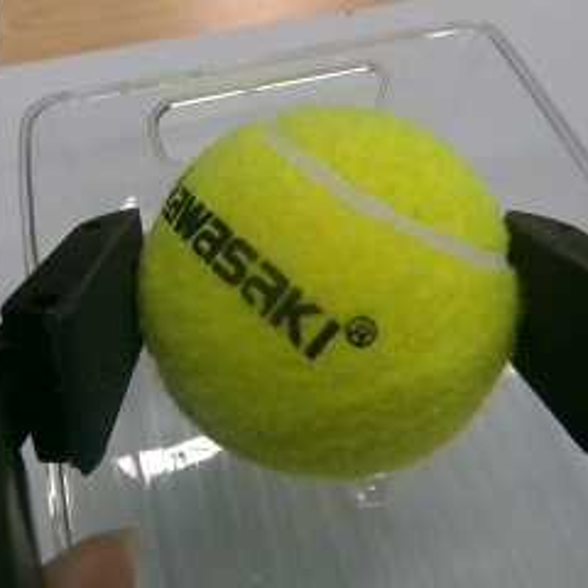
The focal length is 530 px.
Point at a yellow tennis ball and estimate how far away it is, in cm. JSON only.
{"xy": [329, 287], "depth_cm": 8.1}
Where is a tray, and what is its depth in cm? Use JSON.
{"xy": [552, 135], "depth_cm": 26.0}
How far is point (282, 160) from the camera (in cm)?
8.7
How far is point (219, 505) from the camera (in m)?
0.18
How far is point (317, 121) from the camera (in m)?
0.09
